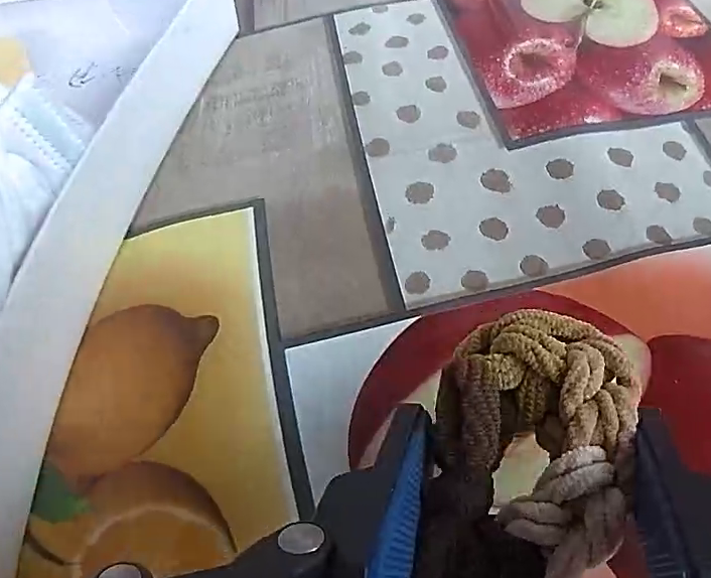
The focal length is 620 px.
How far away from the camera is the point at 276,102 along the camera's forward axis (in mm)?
233

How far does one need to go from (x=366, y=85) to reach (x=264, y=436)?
139 mm

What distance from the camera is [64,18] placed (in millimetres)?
272

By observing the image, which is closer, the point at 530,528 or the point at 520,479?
the point at 530,528

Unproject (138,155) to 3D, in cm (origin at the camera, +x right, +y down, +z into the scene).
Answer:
(-7.7, -4.4, 20.2)

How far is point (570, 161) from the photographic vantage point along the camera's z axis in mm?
195

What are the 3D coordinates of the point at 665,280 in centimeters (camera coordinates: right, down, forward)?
(9.0, -0.2, 16.6)

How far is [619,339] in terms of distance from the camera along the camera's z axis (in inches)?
6.23

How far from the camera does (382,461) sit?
10.2 centimetres

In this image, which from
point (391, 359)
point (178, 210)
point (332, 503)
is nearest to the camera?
point (332, 503)

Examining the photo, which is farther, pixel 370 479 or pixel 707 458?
pixel 707 458

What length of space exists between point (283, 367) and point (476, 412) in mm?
68

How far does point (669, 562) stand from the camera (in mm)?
75

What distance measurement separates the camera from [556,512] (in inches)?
4.03

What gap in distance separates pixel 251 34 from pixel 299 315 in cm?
15.3

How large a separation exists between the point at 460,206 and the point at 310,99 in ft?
0.26

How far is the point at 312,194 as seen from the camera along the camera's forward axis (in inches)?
7.97
